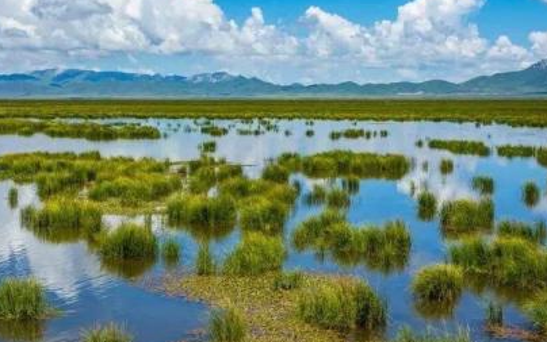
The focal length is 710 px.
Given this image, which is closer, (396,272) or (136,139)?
(396,272)

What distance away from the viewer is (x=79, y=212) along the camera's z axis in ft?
70.3

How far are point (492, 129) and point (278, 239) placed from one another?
2399 inches

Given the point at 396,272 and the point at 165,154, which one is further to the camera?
the point at 165,154

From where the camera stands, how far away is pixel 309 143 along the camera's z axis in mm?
53241

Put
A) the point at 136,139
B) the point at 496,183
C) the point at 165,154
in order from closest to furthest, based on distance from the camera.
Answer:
1. the point at 496,183
2. the point at 165,154
3. the point at 136,139

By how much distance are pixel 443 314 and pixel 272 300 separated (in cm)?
332

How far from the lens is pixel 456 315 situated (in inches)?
537

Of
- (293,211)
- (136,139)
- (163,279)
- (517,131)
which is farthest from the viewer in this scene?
(517,131)

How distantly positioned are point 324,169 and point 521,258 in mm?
20112

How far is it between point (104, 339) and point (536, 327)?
24.6 ft

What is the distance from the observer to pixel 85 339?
11.2 meters

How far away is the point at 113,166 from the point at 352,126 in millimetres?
48600

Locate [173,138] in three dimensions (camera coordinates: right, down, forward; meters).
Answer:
(-8.12, -2.65, 58.21)

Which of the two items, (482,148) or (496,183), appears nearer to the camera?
(496,183)

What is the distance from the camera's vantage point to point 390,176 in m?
34.3

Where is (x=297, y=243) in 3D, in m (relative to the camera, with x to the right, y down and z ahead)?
(0.65, 1.99, 19.45)

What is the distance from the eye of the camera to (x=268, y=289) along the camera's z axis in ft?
49.0

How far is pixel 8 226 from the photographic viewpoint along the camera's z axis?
21.4 meters

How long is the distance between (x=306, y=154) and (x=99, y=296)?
29.8 meters

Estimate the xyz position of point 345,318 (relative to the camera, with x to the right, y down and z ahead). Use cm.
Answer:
(128, 262, 1266)

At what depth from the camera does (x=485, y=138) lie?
59.5m

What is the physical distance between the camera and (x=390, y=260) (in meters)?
17.8
